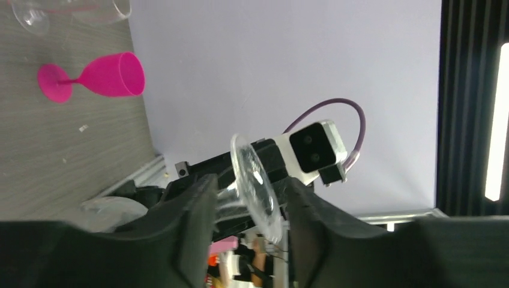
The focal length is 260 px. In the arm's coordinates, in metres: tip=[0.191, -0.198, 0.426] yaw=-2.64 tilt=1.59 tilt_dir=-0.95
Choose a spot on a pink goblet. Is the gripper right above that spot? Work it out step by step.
Pink goblet: at (111, 76)
Where the gripper would land: left of the picture
Offset right in the picture ≈ 0.059 m
Offset up in the picture ≈ 0.317 m
Picture right, in the arm's axes = (cos(yaw), sin(yaw)) = (cos(-2.64), sin(-2.64)) = (-0.877, -0.481)
Picture up, in the arm's axes = (-sin(yaw), cos(yaw)) = (0.481, -0.877)
Move = offset right × picture right + offset up × picture up = 0.059 × (-0.877, -0.481) + 0.317 × (0.481, -0.877) = (0.101, -0.306) m
New position = tip + move = (0.191, -0.198) + (0.101, -0.306) = (0.292, -0.504) m
Length of the move = √(0.101² + (-0.306)²) = 0.322 m
Lined up (within 0.02 m)? 0.322 ≥ 0.02, so no
